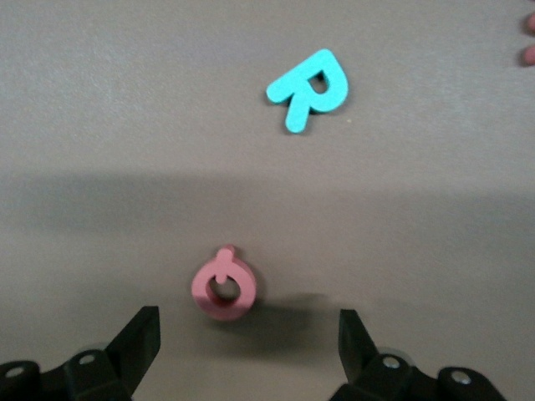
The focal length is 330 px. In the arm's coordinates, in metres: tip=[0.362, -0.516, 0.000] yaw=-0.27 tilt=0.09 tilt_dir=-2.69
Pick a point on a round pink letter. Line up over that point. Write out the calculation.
Round pink letter: pixel (223, 286)
Spot straight below the gripper: (252, 316)
Gap right in the picture ≈ -0.015 m
Gap up in the picture ≈ 0.017 m
Picture right, in the arm's axes = (cos(yaw), sin(yaw)) = (cos(-0.27), sin(-0.27)) = (0.964, -0.267)
Picture up, in the arm's axes = (-sin(yaw), cos(yaw)) = (0.267, 0.964)
Move = gap right * picture right + gap up * picture up = -0.015 * (0.964, -0.267) + 0.017 * (0.267, 0.964) = (-0.010, 0.020) m
Target = tip + move = (0.362, -0.516) + (-0.010, 0.020) = (0.352, -0.496) m
Length of the move = sqrt((-0.010)^2 + 0.020^2) = 0.022 m
Lined up to begin with (within 0.02 m)? 0.022 >= 0.02, so no
